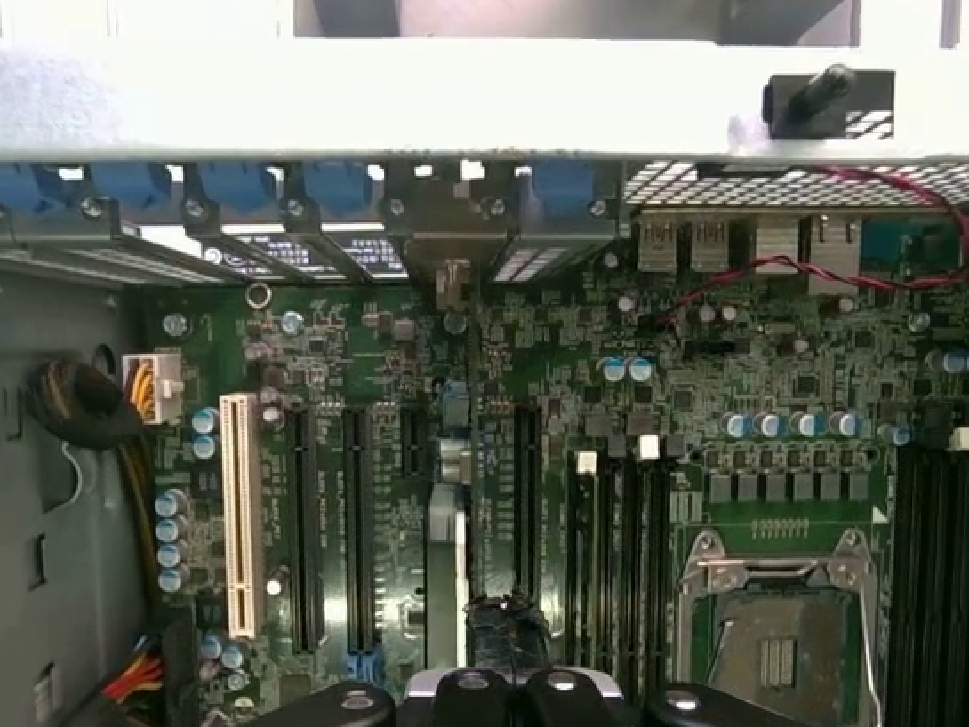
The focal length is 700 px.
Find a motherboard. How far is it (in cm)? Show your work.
Pixel: (623, 450)
Endpoints: (158, 473), (899, 484)
Size in pixels = √((899 - 158)² + (484 - 473)²) = 741 px
Real size ≈ 27.5 cm
Distance from the camera = focal length · real size / size in pixels = 700 · 27.5 / 741 = 26.0 cm
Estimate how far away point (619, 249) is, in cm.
24.4
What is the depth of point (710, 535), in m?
0.260
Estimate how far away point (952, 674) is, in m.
0.265
